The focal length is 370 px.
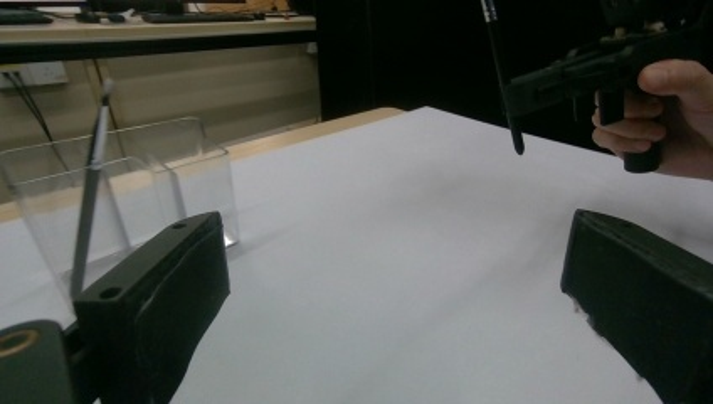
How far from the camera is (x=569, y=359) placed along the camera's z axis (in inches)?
9.05

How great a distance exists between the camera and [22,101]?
43.92 inches

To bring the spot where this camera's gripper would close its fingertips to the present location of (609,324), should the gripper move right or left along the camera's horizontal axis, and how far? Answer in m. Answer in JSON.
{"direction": "right", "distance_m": 0.046}

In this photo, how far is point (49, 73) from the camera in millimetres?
1128

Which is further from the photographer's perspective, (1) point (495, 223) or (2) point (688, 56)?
(1) point (495, 223)

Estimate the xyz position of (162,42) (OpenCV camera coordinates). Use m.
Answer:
(-0.540, -0.440, 1.002)

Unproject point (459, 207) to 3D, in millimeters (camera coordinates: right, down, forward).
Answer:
(109, 6, 390)

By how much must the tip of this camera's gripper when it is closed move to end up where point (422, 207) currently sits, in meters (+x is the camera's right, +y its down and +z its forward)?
(0.060, -0.001, 0.274)

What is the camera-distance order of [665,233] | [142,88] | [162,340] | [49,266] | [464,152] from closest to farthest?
[162,340], [49,266], [665,233], [464,152], [142,88]

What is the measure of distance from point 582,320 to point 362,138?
0.386 metres

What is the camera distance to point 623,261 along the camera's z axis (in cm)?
7.4

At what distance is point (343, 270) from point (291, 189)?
0.489 feet

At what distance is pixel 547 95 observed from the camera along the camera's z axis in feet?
0.840

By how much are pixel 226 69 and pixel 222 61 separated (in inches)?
1.43

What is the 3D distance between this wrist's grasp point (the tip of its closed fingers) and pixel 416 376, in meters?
0.143

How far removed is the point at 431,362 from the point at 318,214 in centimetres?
18.9

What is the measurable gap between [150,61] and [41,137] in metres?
0.440

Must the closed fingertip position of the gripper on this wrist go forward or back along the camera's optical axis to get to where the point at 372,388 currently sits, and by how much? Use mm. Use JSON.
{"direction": "forward", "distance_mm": 96}

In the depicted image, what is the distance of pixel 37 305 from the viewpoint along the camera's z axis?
25.3 centimetres

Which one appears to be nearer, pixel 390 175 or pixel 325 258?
pixel 325 258

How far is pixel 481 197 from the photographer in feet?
1.350

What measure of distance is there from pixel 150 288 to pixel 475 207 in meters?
0.369

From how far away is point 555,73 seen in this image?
253mm

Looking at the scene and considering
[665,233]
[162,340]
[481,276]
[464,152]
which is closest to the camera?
[162,340]

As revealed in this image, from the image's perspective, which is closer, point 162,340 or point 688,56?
point 162,340

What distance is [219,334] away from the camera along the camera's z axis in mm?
238

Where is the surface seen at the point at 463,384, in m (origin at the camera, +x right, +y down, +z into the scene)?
(0.062, 0.107, 0.212)
